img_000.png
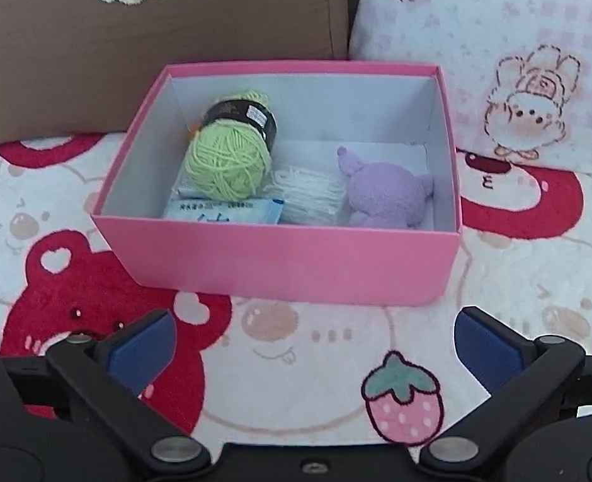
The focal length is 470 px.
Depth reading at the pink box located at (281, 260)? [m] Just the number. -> 0.361
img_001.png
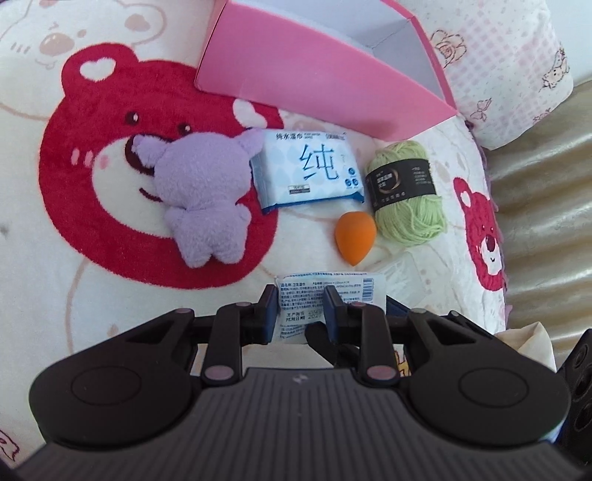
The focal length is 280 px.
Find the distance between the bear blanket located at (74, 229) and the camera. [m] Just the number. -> 0.153
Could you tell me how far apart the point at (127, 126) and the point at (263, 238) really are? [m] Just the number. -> 0.155
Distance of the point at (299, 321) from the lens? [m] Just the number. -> 0.151
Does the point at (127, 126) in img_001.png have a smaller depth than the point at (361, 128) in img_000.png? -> yes
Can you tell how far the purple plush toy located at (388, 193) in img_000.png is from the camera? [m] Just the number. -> 0.419
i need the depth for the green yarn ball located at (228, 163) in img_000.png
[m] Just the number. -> 0.401
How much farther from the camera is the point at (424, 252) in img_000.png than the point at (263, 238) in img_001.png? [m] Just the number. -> 0.090
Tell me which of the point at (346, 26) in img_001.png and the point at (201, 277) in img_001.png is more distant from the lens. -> point at (346, 26) in img_001.png
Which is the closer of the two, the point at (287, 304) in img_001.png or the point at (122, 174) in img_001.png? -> point at (287, 304) in img_001.png
